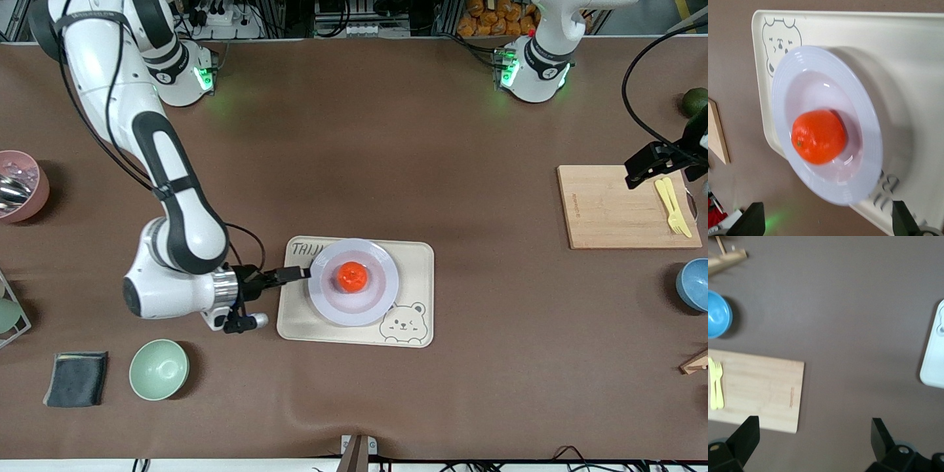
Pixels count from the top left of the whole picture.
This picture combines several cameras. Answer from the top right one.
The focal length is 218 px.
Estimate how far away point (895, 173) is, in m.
0.269
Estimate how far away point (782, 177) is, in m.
0.510
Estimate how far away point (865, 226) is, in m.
0.344
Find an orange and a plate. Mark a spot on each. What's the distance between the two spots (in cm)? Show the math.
Orange: at (820, 137), depth ≈ 27.6 cm
Plate: at (859, 99), depth ≈ 22.9 cm
Difference in the image plane ≈ 6.2 cm
Depth difference = 27.6 - 22.9 = 4.7 cm
Distance = √(difference in the image plane² + depth difference²) = √(6.2² + 4.7²) = 7.8 cm
